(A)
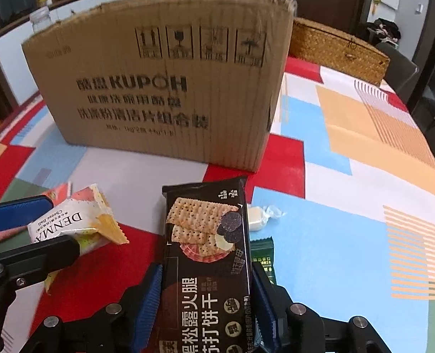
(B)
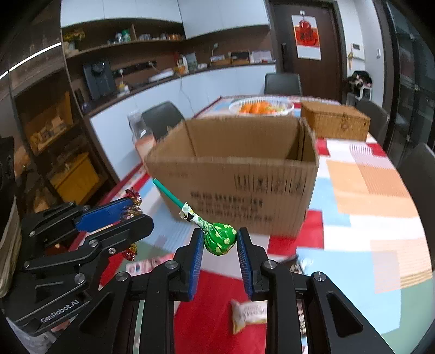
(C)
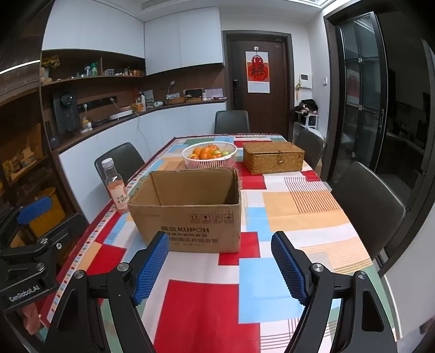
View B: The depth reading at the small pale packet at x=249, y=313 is 0.157 m.
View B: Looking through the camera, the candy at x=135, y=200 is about 0.130 m away.
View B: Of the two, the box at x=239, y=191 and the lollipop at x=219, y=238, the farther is the box.
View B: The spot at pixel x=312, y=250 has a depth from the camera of 0.226 m.
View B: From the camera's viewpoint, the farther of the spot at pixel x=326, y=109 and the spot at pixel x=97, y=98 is the spot at pixel x=97, y=98.
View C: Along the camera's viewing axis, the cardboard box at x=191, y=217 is 0.304 m out.
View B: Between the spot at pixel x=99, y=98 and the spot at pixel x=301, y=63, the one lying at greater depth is the spot at pixel x=301, y=63.
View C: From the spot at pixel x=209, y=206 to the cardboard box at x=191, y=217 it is 0.045 m.
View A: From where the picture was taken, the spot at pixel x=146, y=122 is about 0.181 m away.
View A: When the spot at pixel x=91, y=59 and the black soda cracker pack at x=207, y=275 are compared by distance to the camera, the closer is the black soda cracker pack at x=207, y=275.
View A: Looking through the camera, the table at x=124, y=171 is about 0.206 m away.
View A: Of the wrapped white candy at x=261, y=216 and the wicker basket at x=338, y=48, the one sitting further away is the wicker basket.
